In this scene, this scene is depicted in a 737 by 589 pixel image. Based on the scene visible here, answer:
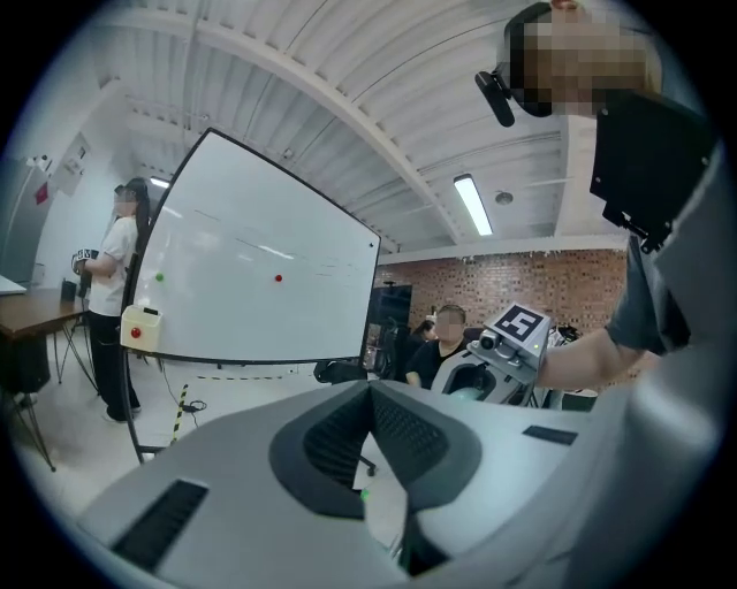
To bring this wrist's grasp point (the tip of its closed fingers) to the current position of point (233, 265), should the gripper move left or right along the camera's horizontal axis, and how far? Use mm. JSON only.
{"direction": "left", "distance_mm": 691}

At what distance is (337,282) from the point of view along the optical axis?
1255 millimetres

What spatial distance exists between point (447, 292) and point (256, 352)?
13.291ft

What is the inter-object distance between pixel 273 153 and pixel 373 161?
5.817 ft

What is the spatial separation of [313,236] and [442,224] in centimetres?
322.0

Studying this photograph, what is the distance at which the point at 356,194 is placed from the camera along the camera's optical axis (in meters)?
3.362

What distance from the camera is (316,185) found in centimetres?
317.8

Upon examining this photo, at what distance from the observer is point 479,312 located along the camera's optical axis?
3.429 m

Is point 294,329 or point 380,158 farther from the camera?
point 380,158

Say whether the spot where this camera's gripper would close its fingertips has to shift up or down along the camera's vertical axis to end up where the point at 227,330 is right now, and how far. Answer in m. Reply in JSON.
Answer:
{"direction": "down", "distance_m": 0.147}

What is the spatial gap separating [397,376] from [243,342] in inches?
88.27

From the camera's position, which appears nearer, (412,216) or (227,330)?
(227,330)

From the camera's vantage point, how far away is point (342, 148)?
2237mm

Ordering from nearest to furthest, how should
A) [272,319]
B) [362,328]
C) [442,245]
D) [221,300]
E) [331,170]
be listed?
[221,300], [272,319], [362,328], [331,170], [442,245]

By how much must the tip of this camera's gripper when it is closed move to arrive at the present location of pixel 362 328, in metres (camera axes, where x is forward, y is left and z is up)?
(1.352, 0.088, -0.276)

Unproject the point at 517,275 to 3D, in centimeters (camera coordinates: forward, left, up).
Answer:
(305.6, -310.6, 31.0)

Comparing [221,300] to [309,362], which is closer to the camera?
[221,300]

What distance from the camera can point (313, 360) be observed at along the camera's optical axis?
3.584 feet

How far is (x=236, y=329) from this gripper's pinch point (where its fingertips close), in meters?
0.936

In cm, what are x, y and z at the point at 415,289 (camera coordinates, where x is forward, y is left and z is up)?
(461.1, -117.9, 2.0)

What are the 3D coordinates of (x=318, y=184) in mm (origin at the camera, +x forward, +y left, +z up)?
(3148, 1083, 2157)

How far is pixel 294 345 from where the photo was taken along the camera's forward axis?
98.2 cm

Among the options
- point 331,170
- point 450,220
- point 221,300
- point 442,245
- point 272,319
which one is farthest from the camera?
point 442,245

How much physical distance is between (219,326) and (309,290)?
0.548 m

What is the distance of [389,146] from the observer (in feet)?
6.415

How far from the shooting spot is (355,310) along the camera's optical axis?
1391mm

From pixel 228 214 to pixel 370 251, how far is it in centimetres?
110.7
